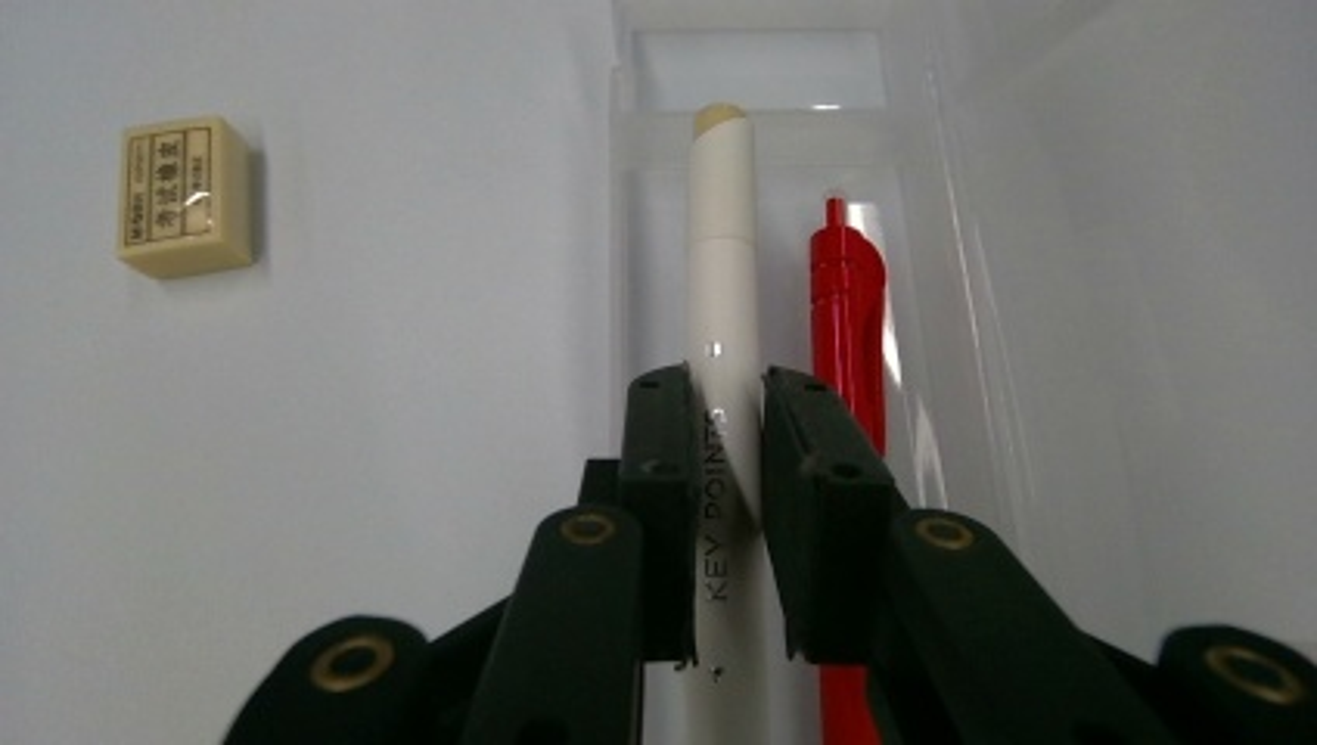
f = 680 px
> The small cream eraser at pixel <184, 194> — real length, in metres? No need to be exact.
Around 0.03 metres long.
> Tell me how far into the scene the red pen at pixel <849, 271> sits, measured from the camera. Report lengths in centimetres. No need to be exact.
About 14 centimetres.
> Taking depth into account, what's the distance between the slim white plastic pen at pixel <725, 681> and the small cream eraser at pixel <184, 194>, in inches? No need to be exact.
Around 6 inches.
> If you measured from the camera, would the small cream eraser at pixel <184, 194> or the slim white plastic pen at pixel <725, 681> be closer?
the slim white plastic pen
